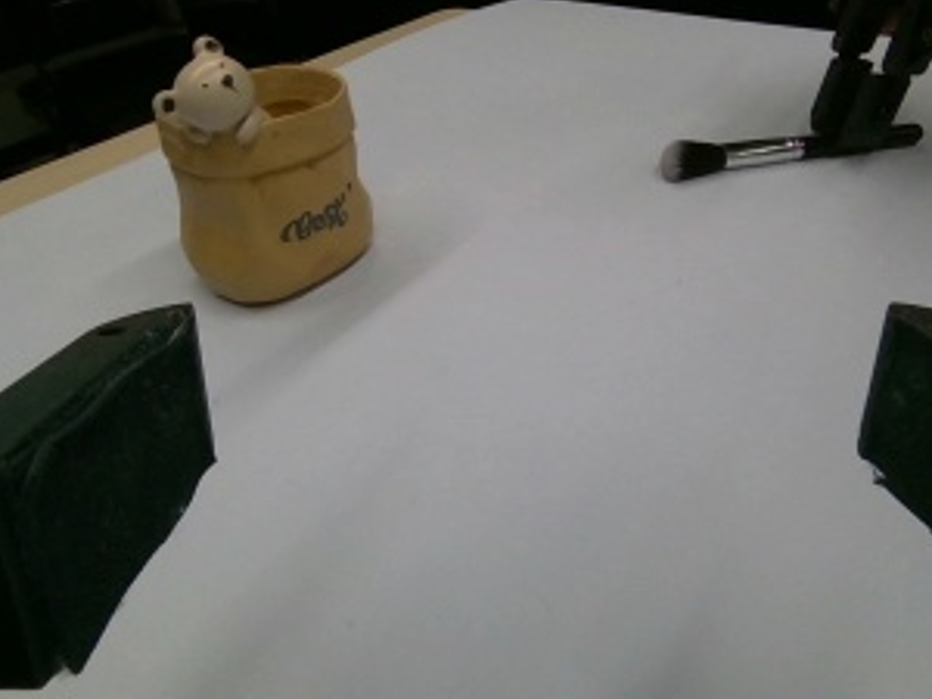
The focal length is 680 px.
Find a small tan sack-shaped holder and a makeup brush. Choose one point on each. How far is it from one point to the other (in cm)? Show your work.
Small tan sack-shaped holder: pixel (256, 125), depth ≈ 24.7 cm
Makeup brush: pixel (694, 159), depth ≈ 35.5 cm
Difference across the image ≈ 19.5 cm
Depth difference = 35.5 - 24.7 = 10.8 cm
Distance = √(difference across the image² + depth difference²) = √(19.5² + 10.8²) = 22.3 cm
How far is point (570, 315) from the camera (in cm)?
27.6
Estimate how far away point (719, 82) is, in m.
0.47
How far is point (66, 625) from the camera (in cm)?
6.5
